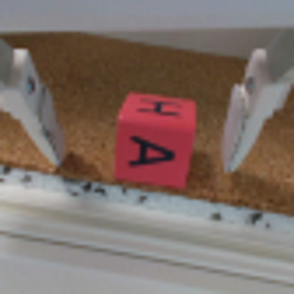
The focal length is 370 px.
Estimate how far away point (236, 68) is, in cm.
37.6
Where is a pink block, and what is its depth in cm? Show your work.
Position in the image: (155, 134)
Opposite edges: (149, 180), (160, 100)
Span in pixels = √((160 - 149)² + (180 - 100)²) = 81 px
True span ≈ 3.8 cm
Distance = focal length × true span / span in pixels = 370 × 3.8 / 81 = 17.4 cm
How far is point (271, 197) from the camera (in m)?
0.18
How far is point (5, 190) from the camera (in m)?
0.18
